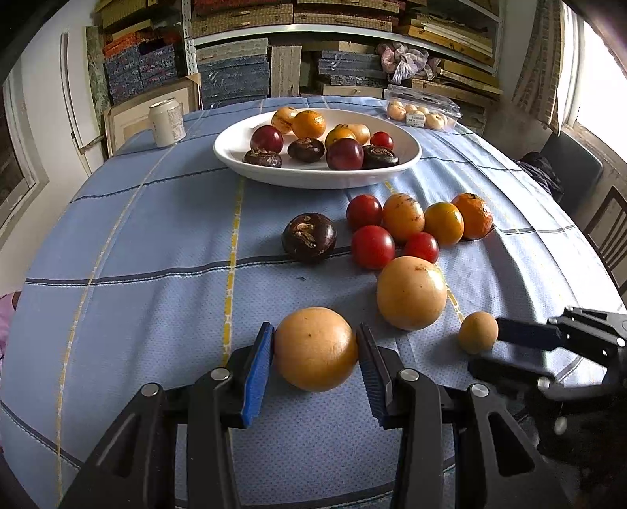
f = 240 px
Q1. Depth estimate for the yellow fruit seen at [315, 347], please.
[A] 308 mm [B] 146 mm [C] 101 mm [D] 212 mm
A1. C

Q2. Not the pixel distance, the real one: how far is the yellow fruit seen at [315, 347] from the spot at [288, 465]?
[A] 67 mm [B] 136 mm [C] 33 mm
A2. A

Q3. From the camera, how far is the spot at [342, 188]?
[A] 241 mm [B] 162 mm
A3. A

Q4. Which object has the greater depth, the spot at [398, 443] or the spot at [364, 218]?
[A] the spot at [398, 443] [B] the spot at [364, 218]
A4. B

Q5. Compared with the spot at [166, 248], is the spot at [288, 465] farther from the camera?
[A] Yes [B] No
A5. B

